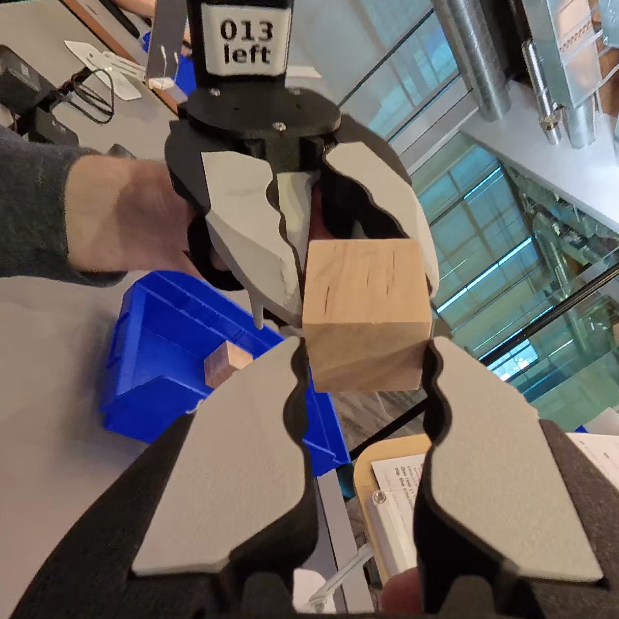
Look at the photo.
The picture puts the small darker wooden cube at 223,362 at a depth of 0.573 meters.
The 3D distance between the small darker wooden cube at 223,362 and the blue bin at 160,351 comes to 0.081 meters.
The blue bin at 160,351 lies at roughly 0.561 meters from the camera.
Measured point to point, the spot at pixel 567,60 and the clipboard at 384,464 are 3.836 meters apart.
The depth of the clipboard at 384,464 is 0.386 meters.
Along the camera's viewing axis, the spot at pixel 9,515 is 0.300 meters out.
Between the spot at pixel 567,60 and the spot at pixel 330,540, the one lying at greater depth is the spot at pixel 567,60.
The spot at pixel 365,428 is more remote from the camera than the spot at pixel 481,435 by 2.828 meters.
